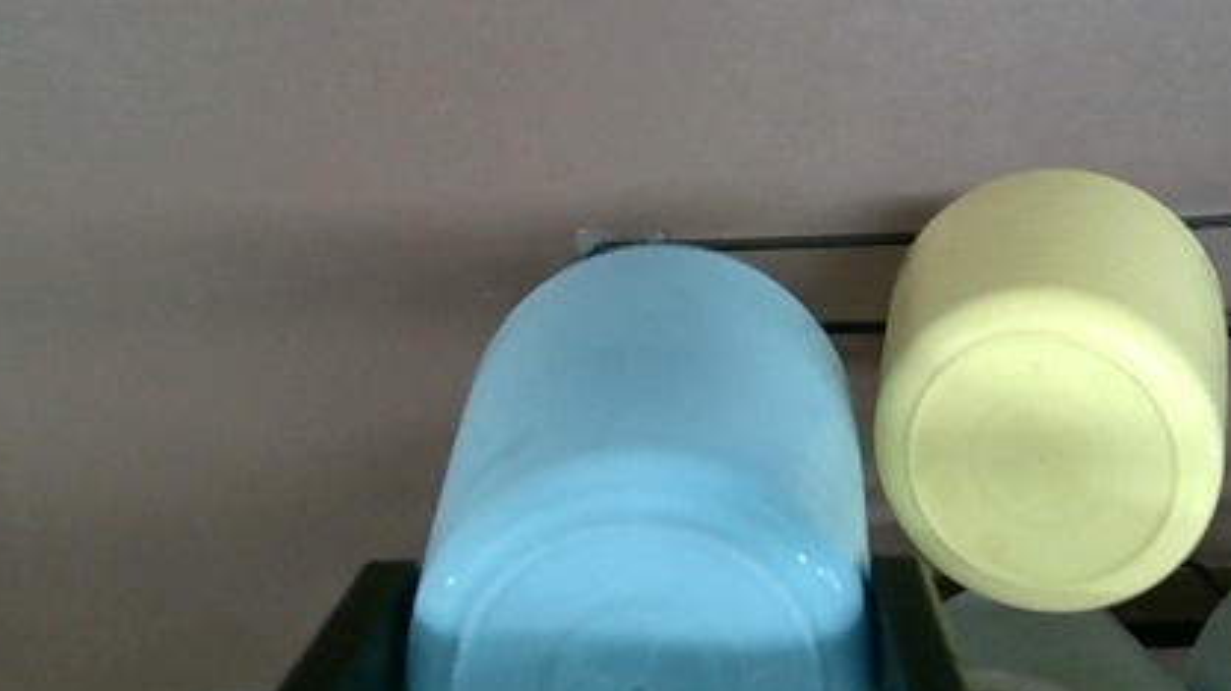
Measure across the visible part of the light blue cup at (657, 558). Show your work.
Physical size ≈ 5.3 cm
Endpoints: (426, 558), (863, 558)
Size in the image = 863 − 426 = 437 px
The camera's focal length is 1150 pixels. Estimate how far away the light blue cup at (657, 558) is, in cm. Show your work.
Distance = focal length × physical size / size in the image = 1150 × 5.3 / 437 = 13.9 cm
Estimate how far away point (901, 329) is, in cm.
21.7
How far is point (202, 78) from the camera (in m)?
0.352
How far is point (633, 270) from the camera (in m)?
0.194
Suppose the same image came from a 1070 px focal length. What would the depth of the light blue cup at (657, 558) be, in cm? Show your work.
Distance = focal length × physical size / size in the image = 1070 × 5.3 / 437 = 13.0 cm
